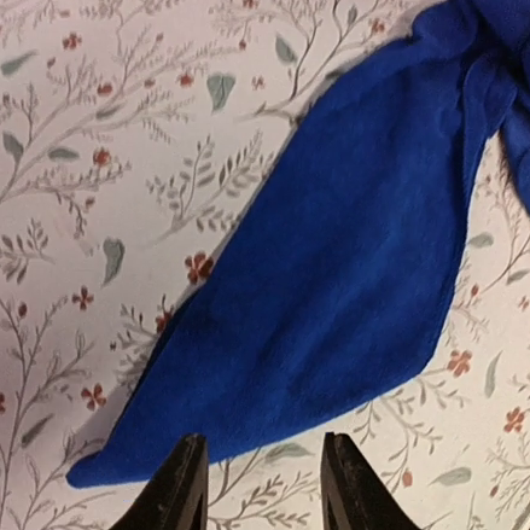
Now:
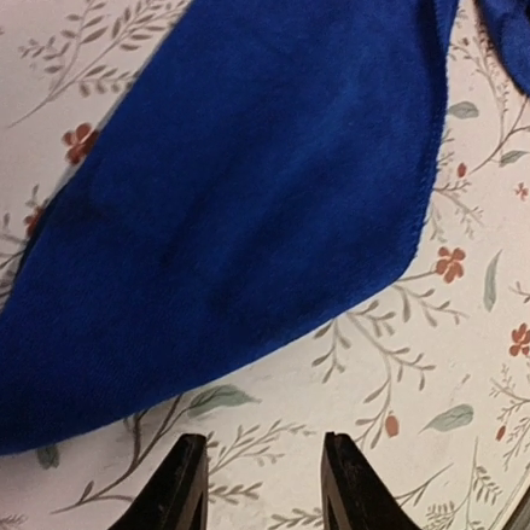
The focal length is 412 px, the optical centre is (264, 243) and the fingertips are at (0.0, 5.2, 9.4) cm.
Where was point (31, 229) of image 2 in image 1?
[162, 328]
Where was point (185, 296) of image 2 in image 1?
[274, 383]
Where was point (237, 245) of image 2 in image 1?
[309, 350]
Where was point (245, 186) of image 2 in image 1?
[317, 309]
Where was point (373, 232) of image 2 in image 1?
[401, 342]
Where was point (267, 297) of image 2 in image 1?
[326, 386]
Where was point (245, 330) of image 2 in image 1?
[310, 407]
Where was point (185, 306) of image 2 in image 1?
[271, 388]
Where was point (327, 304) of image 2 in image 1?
[367, 391]
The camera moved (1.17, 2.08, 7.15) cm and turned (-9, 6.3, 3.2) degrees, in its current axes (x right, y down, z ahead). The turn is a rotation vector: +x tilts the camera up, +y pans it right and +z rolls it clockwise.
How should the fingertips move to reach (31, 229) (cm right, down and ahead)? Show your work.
Match in image 1: (162, 328)
Lens distortion: too large to triangulate
Depth by eye ≈ 14.1 cm
Right of the camera ≈ -8.9 cm
Down from the camera ≈ -0.5 cm
Offset = (right, down, depth) - fingertips = (-8.9, -0.5, 14.1) - (0.0, 5.2, 9.4) = (-8.9, -5.7, 4.7) cm
Between the fingers? no
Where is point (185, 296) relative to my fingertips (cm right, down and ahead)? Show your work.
Match in image 1: (274, 383)
Lens distortion: small
With the camera's turn undone = (274, 383) rotated by (9, -6.3, -3.2) degrees = (235, 315)
Shift in x = 235 - 185 = 50 px
Pixels from centre = 235 - 264 = -29 px
Depth = (focal length * move right - pixels from centre * move ahead) / shift = (412 * 1.17 - (-29) * 7.15) / 50 = (482.04 - (-207.35)) / 50 = 689.39 / 50 = 13.8 cm
Right of the camera = (x - centre x) * depth / focal length = (185 - 264) * 13.8 / 412 = -2.6 cm
Down from the camera = (y - centre y) * depth / focal length = (296 - 243) * 13.8 / 412 = 1.8 cm
Offset = (right, down, depth) - fingertips = (-2.6, 1.8, 13.8) - (0.0, 5.2, 9.4) = (-2.6, -3.4, 4.4) cm
Between the fingers? no
